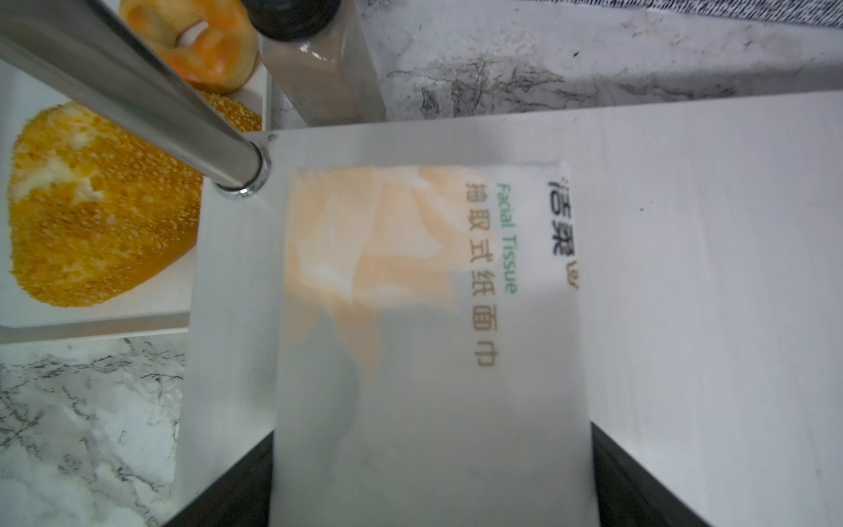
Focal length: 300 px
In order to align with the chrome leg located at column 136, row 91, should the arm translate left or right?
left
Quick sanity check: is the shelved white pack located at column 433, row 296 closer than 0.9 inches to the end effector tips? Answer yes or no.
No.
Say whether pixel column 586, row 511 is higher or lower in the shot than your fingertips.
In the shot, pixel column 586, row 511 appears lower than the fingertips.
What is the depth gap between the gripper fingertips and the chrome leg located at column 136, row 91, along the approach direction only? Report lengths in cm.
4.4 centimetres from the fingertips.
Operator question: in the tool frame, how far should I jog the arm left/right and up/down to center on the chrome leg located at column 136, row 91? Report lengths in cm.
Shift 9.3 centimetres to the left and 9.3 centimetres up.
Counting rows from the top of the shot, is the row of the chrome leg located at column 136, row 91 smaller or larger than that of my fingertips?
The row number is smaller for the chrome leg located at column 136, row 91.
